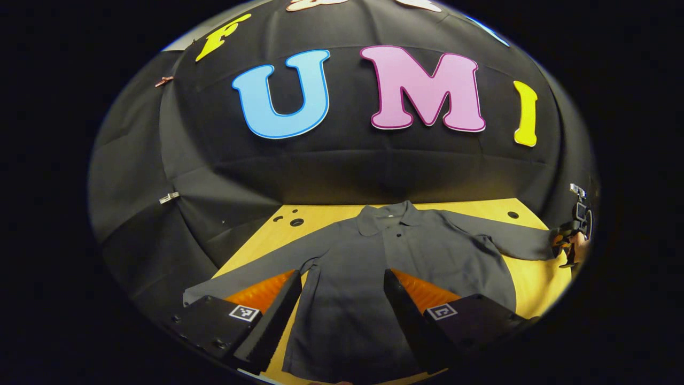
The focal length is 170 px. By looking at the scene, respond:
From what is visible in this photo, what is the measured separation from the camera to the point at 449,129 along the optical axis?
393 millimetres

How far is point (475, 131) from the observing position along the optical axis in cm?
36.6

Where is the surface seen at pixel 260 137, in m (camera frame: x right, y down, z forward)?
(-0.279, -0.231, 0.511)

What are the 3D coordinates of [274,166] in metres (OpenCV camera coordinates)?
(-0.245, -0.125, 0.583)

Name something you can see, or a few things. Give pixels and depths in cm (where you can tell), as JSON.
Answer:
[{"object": "dark grey long-sleeved shirt", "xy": [395, 256], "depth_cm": 39.6}, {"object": "yellow wooden table", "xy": [534, 278]}]

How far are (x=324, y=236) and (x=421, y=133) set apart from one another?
17.93 inches

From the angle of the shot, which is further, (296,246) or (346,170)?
(346,170)

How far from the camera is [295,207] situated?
73.5cm

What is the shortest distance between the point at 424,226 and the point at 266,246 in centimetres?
51.3

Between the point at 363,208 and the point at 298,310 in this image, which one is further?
the point at 363,208

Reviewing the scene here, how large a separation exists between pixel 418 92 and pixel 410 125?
0.381ft

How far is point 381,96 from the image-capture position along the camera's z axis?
0.377m

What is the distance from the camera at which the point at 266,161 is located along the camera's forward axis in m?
0.573

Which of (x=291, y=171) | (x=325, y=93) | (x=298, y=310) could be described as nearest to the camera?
(x=298, y=310)

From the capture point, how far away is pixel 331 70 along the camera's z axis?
349 millimetres

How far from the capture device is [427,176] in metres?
0.505

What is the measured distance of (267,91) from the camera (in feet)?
1.312

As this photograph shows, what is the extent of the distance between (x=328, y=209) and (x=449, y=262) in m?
0.484
